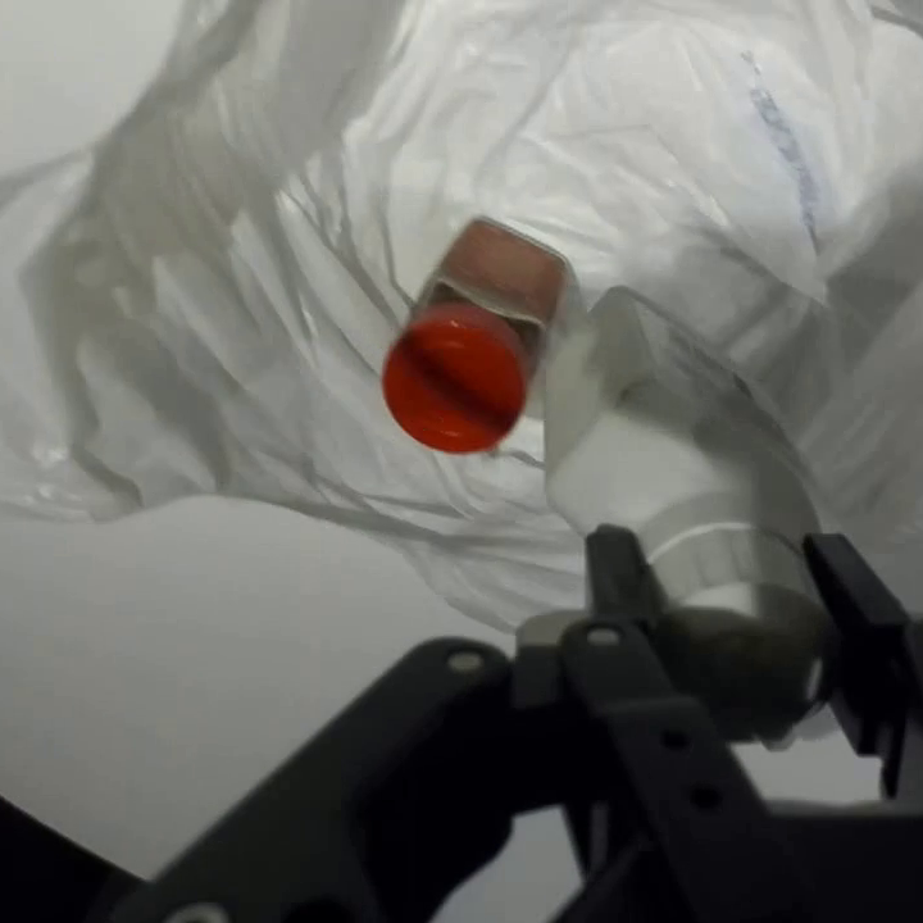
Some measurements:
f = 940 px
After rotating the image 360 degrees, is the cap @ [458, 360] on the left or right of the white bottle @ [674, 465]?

left

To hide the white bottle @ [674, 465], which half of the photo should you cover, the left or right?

right

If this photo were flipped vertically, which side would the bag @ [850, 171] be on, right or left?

right

